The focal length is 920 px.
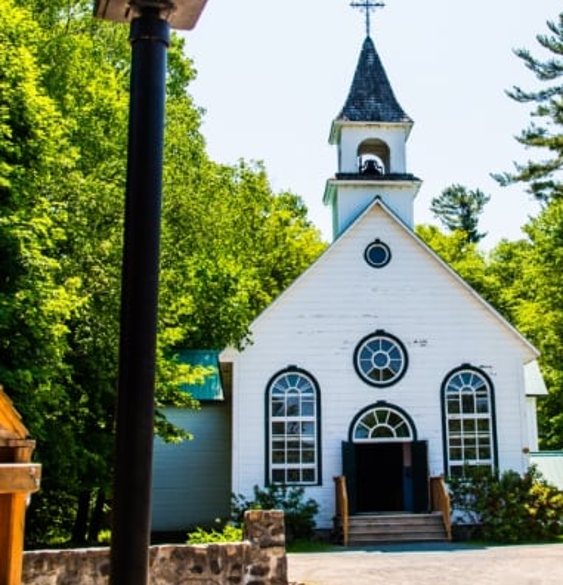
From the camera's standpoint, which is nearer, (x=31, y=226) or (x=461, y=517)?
(x=31, y=226)

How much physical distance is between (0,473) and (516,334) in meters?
24.1

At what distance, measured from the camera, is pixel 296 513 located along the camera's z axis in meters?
24.0

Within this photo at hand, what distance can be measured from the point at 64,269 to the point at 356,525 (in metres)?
9.84

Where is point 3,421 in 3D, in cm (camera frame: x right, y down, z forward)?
(-106, 49, 348)

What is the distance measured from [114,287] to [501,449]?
38.2ft

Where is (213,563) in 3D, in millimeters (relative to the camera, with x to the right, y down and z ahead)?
(-956, 3753, 13004)

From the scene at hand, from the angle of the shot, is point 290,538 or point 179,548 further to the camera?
point 290,538

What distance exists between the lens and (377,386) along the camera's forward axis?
25.7m

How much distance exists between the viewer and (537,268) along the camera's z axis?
146 ft

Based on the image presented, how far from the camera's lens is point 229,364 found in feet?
84.1

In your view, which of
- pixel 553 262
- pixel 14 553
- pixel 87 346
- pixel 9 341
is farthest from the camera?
pixel 553 262

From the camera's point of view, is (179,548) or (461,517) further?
(461,517)

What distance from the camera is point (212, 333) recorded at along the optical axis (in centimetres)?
3047

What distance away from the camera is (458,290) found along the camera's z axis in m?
26.4

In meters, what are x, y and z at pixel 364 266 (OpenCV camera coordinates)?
(2.31, -0.74, 26.21)

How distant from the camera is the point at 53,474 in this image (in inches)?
766

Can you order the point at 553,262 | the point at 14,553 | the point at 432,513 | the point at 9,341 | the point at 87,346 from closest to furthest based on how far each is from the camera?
the point at 14,553 < the point at 9,341 < the point at 87,346 < the point at 432,513 < the point at 553,262

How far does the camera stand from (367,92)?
97.3 ft

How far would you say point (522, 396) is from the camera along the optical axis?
25937mm

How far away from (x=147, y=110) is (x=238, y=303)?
2436 centimetres

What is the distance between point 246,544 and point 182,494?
46.9 feet

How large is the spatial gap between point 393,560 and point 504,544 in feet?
15.8
